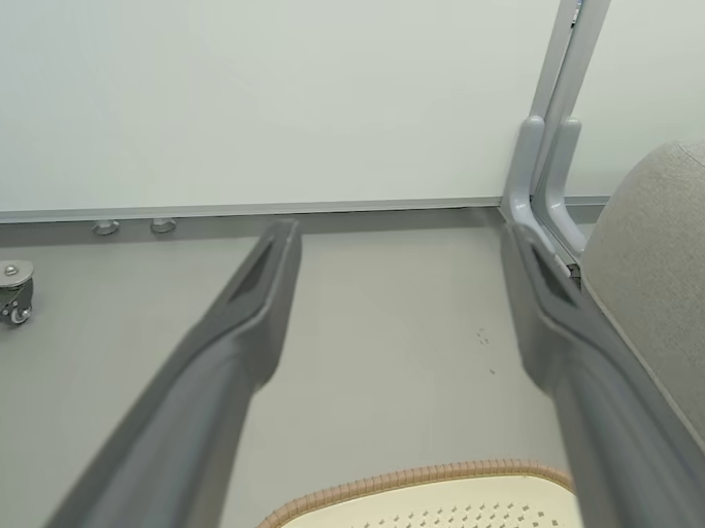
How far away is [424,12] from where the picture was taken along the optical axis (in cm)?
65.1

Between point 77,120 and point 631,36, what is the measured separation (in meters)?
0.807

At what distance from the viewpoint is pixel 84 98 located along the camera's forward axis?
2.153ft

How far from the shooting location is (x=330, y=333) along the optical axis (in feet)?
2.365

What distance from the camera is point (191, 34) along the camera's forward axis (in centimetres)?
62.4

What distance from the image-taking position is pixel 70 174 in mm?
724

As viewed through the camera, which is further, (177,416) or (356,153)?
(356,153)

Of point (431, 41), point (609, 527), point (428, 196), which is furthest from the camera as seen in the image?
point (428, 196)

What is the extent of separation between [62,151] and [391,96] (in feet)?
1.518

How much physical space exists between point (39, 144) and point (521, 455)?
2.396 feet

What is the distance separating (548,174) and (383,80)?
33.8 centimetres

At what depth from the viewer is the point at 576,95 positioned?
765mm

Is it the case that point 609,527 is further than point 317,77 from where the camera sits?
No

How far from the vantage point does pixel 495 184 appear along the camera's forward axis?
859 mm

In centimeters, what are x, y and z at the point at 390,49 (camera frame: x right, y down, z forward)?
(5.3, -29.8, 67.7)

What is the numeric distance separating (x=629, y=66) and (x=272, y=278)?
85.7 cm

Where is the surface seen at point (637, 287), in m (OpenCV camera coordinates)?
(0.324, 0.028, 0.560)

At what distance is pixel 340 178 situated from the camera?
80.2cm

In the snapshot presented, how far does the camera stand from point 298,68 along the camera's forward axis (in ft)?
2.210

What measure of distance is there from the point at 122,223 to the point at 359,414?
52.4 cm

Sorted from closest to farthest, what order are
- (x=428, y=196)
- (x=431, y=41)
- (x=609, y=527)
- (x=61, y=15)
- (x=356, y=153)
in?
1. (x=609, y=527)
2. (x=61, y=15)
3. (x=431, y=41)
4. (x=356, y=153)
5. (x=428, y=196)

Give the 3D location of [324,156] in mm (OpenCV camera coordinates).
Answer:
(-42, -165, 772)
